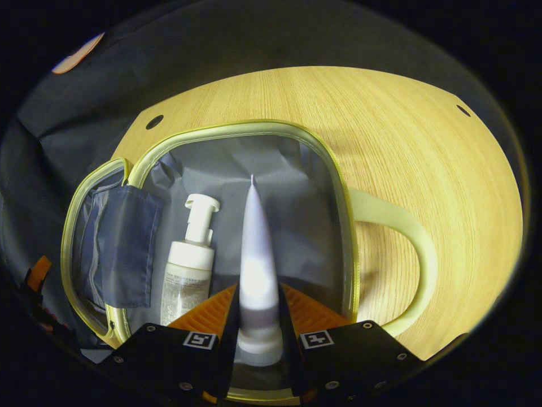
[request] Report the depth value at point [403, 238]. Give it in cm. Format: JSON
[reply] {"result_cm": 14.9}
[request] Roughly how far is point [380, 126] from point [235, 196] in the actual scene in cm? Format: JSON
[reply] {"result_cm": 23.4}
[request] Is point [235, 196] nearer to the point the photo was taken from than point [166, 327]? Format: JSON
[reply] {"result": false}
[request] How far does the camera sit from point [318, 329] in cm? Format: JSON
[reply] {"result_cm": 7.1}
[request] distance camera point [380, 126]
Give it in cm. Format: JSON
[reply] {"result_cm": 20.8}
